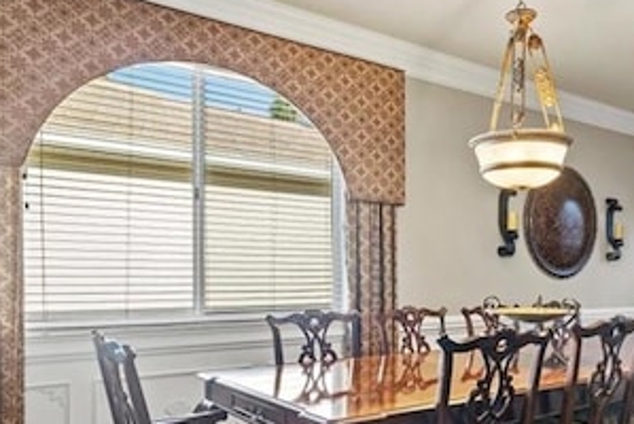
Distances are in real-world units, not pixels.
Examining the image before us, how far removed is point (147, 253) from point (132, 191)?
333 millimetres

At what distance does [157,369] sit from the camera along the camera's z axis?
364 centimetres

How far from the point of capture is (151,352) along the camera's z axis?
3634 mm

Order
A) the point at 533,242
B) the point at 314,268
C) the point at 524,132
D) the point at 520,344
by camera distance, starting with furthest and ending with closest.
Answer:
the point at 533,242, the point at 314,268, the point at 524,132, the point at 520,344

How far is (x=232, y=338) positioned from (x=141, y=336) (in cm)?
49

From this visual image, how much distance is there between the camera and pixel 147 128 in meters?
3.81

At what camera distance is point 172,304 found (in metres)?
3.79

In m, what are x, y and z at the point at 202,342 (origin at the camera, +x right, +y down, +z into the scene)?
(-0.61, 0.74, 3.75)

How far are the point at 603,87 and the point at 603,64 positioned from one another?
0.60 metres

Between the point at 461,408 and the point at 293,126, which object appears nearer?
the point at 461,408

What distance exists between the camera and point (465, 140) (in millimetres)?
4831

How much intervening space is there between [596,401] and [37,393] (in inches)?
103

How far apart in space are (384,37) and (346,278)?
5.25 ft

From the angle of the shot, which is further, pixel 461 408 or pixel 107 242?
pixel 107 242

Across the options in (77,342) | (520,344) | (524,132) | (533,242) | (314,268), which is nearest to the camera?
(520,344)

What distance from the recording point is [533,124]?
524 cm

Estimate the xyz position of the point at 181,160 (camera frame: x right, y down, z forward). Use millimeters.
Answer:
(-719, -270, 3900)

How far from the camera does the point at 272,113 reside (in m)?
4.17

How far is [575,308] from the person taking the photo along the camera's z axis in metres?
3.30

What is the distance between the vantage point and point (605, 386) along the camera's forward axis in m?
2.45

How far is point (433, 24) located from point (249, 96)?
1217 mm

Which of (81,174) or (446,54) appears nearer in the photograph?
(81,174)

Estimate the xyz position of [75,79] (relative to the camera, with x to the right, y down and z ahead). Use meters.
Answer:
(-1.12, -0.61, 3.52)
